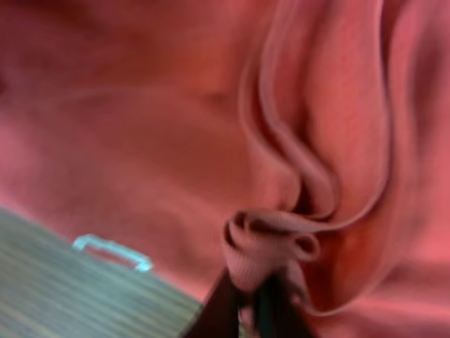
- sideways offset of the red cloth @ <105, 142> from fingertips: left by 60 mm
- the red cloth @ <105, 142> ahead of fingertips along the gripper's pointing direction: 42 mm
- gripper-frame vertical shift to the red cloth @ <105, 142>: up by 30 mm
